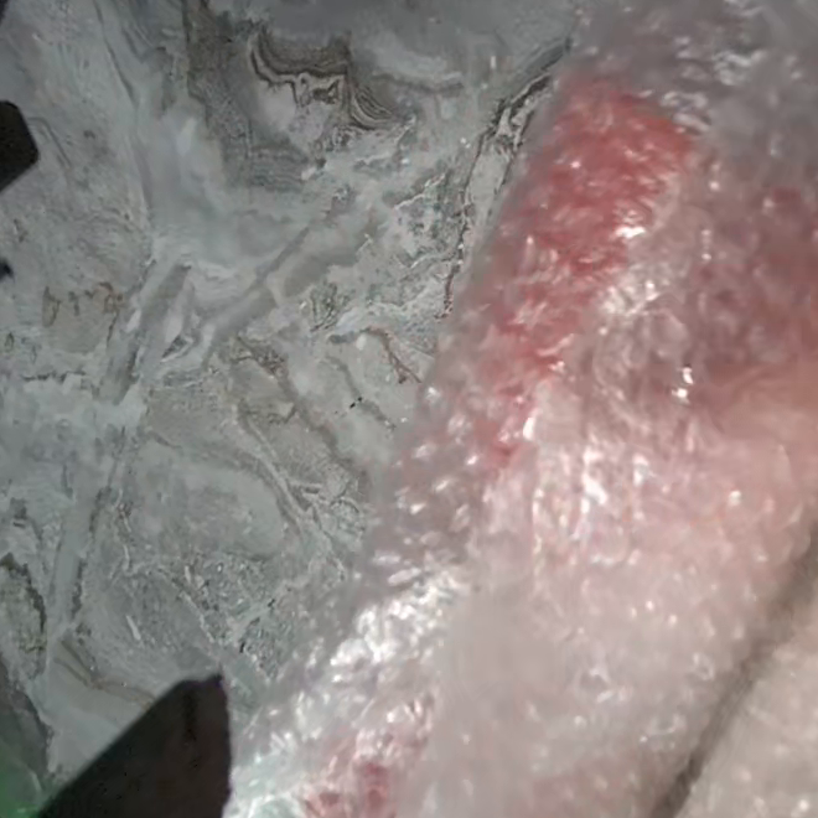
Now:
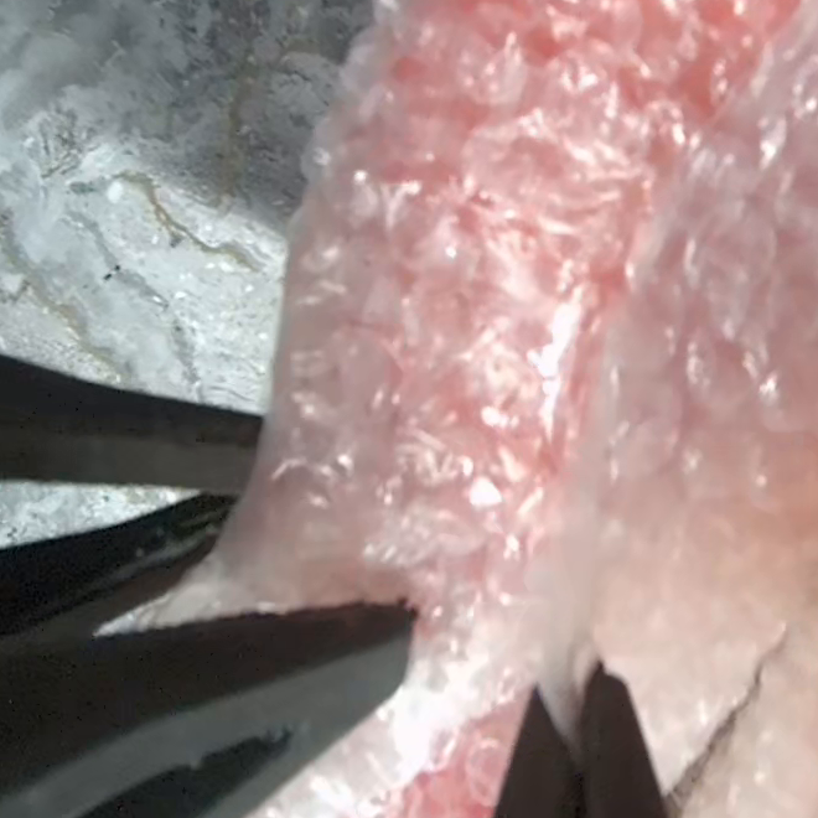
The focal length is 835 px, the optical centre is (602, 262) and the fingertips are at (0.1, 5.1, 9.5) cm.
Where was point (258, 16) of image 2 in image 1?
[467, 216]
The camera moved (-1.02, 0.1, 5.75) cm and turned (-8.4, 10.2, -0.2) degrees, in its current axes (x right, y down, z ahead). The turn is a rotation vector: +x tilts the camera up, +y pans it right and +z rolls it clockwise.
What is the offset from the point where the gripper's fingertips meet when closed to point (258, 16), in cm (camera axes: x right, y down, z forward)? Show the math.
Same point in image 1: (467, 216)
Lens distortion: small, but non-square pixels can throw off triangulation
Estimated depth ≈ 19.2 cm
Right of the camera ≈ -7.9 cm
Down from the camera ≈ -5.3 cm
Offset = (right, down, depth) − fingertips = (-7.9, -5.3, 19.2) − (0.1, 5.1, 9.5) = (-8.0, -10.4, 9.7) cm
Between the fingers? no
